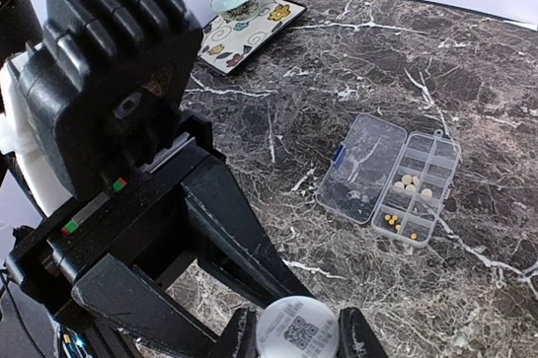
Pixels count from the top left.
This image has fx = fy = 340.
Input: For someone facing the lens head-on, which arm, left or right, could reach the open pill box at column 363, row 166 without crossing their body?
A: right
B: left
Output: B
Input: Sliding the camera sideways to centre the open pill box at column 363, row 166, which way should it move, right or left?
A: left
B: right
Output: B
